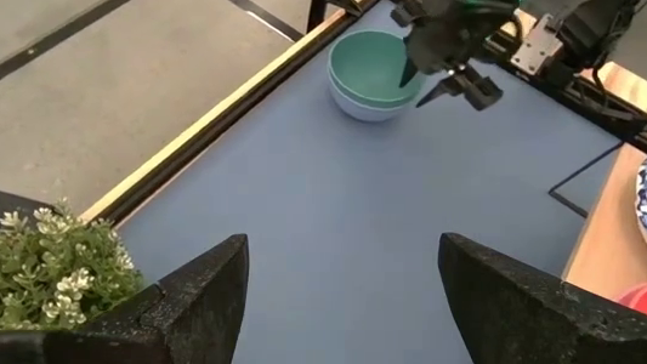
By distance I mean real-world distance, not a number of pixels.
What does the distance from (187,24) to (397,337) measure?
1933 millimetres

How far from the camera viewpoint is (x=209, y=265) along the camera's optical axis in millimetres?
82

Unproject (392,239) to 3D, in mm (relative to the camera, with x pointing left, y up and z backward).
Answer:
(-101, -85, -585)

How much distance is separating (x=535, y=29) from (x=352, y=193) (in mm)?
553

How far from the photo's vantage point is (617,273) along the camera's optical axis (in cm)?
43.6

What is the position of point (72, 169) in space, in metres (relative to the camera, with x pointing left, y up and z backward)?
(0.988, 0.050, -1.499)

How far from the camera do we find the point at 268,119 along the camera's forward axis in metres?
0.658

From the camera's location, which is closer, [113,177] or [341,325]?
[341,325]

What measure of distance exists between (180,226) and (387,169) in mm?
331

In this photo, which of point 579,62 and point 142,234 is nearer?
point 142,234

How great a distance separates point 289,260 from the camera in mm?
548

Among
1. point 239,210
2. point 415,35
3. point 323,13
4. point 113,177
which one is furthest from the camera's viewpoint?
point 113,177

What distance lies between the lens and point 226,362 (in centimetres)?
8.5

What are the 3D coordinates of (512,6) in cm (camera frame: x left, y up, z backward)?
(-20.6, 19.1, -43.3)

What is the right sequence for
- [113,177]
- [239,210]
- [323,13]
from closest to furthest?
[239,210] → [323,13] → [113,177]

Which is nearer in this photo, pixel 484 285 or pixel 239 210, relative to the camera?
pixel 484 285

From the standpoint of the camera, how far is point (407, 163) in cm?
65.3

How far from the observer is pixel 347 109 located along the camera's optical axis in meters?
0.638

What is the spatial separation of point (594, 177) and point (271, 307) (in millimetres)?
588

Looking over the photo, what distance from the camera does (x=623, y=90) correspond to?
2.610 ft

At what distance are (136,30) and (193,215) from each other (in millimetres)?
1728

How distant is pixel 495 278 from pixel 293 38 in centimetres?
209.9

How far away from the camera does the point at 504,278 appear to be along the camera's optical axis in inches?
3.07
